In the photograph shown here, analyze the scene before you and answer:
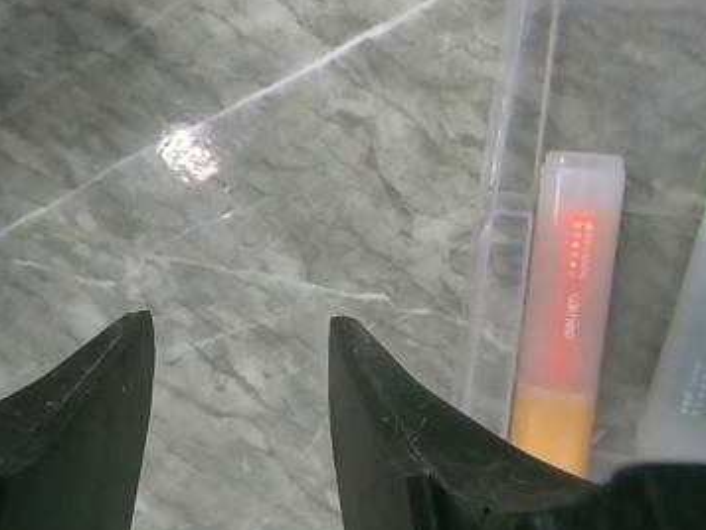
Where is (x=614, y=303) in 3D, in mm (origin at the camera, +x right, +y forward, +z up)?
(84, 264, -12)

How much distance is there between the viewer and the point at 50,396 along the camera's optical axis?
9.7cm

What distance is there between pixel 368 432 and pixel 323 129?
0.188 m

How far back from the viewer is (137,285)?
29.4 centimetres

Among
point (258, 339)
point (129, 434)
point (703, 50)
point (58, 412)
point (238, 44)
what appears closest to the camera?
point (58, 412)

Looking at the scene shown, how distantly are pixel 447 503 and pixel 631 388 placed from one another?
220 millimetres

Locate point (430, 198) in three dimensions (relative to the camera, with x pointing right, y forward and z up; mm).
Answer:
(26, 268, 23)

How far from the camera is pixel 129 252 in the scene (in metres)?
0.292

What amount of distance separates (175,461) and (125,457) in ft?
0.639

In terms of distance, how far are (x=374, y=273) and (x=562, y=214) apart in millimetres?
68

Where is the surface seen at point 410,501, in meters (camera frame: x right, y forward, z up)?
(0.005, 0.069, -0.020)

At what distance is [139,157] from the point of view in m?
0.283

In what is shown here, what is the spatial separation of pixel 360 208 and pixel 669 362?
0.354 feet

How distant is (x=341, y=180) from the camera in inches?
10.71

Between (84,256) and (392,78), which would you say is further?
(84,256)

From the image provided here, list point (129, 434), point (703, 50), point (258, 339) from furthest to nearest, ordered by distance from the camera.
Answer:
point (258, 339)
point (703, 50)
point (129, 434)

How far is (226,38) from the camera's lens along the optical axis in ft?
0.882

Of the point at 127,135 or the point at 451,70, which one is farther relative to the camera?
the point at 127,135

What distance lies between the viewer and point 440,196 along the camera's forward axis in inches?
10.51

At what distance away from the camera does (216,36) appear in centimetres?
26.9

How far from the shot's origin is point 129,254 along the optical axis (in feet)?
0.958

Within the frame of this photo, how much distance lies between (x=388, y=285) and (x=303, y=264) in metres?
0.031
